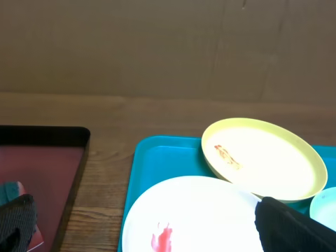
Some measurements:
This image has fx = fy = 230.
how to center the jaws on the white plate near <194, 209>? left or right, up or down, how much
Answer in inches.
=> right: 2.4 inches, down: 5.9 inches
the depth at the white plate near <194, 209>, in inches?
=> 11.4 inches
